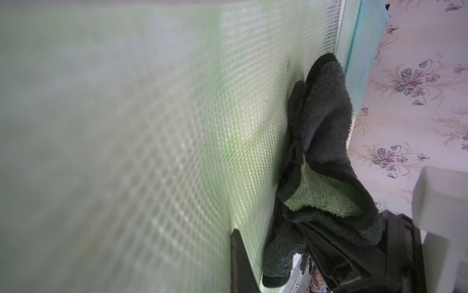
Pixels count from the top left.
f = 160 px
Operator: How far left/right must the TCP travel to sit in line with the fluffy cloth near 324,151?
Robot: 83 mm to the right.
Operator: To point directly at the fluffy cloth near 324,151, which way does the arm need to shift in the wrist camera view, upward or downward?
Robot: Up.
